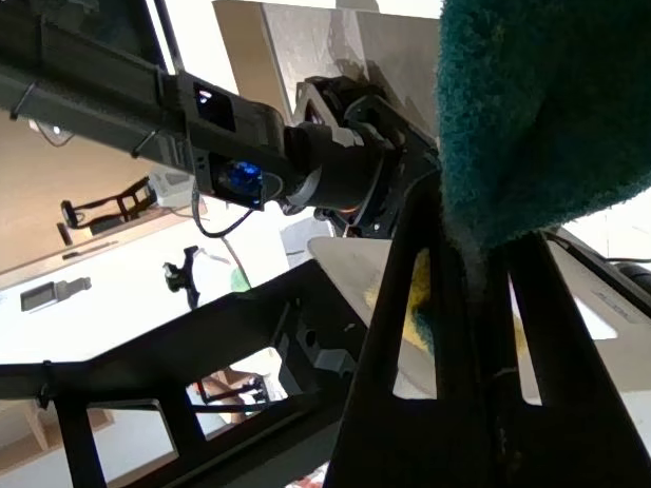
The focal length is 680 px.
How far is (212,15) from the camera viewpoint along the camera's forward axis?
1.23 m

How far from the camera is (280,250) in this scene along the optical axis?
146.5cm

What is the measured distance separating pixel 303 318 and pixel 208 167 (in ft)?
0.84

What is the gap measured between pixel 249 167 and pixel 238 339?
26.5 cm

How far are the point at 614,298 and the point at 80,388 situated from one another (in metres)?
0.35

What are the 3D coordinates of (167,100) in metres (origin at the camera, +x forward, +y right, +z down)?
(0.537, -0.120, -0.111)

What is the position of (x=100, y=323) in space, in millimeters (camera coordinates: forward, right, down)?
(3387, -1061, 377)

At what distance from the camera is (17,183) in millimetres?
3100

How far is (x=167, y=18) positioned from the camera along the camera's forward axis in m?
1.42

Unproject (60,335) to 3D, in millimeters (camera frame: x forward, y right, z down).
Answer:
(3317, -1219, 426)

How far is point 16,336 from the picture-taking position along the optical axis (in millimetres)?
3246

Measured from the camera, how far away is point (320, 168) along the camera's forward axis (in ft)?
2.15

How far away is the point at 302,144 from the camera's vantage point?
0.65 meters

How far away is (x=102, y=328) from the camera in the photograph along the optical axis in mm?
3393

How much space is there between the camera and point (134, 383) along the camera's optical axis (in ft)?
1.14

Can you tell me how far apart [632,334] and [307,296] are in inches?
8.65
